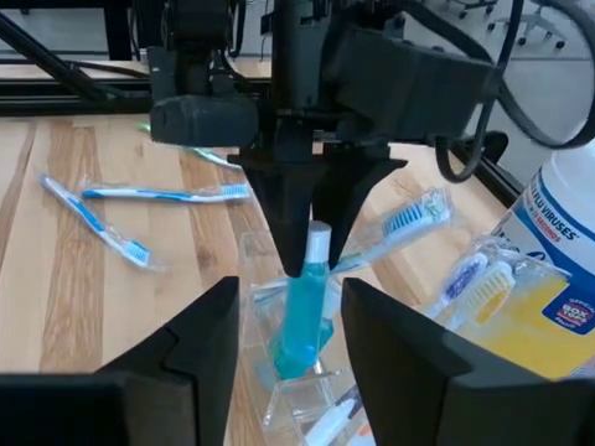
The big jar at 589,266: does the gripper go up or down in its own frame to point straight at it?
down

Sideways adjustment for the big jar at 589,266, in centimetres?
right by 16.6

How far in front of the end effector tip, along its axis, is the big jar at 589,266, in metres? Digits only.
0.094

